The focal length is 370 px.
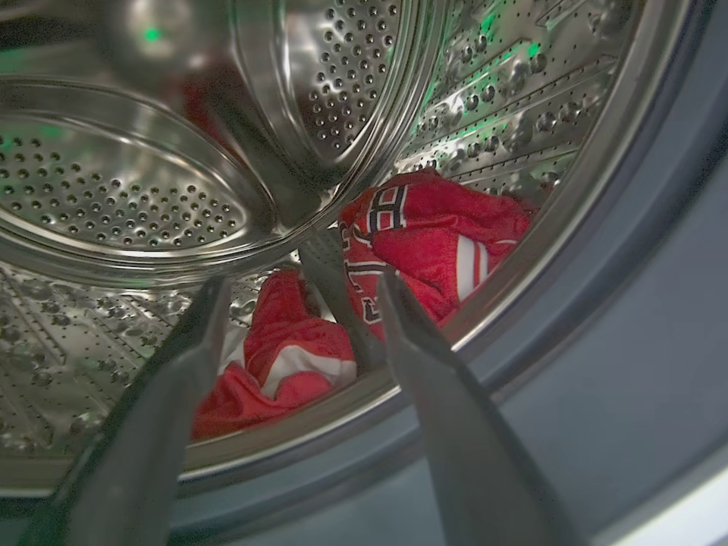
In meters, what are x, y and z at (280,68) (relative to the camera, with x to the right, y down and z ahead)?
(-0.084, -0.204, 0.360)

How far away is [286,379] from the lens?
232 millimetres

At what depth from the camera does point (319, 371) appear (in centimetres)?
23.8

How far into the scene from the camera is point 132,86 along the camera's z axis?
31.5 cm

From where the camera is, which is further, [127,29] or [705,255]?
[127,29]

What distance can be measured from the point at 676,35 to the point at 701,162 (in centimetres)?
4.9

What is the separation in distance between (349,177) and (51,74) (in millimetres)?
309

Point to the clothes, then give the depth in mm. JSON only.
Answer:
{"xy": [428, 251], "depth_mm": 256}

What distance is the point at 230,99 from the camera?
0.358 metres

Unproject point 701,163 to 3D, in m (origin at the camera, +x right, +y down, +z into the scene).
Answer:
(0.113, -0.037, 0.136)

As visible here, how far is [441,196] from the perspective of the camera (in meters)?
0.286

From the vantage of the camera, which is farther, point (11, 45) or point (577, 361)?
point (11, 45)

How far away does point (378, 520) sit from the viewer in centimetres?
16.1

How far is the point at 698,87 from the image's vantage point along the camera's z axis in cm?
13.6

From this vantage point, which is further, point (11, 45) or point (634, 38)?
point (11, 45)

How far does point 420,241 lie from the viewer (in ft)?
0.854

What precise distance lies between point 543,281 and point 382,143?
0.295 metres

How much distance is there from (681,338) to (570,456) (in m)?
0.058
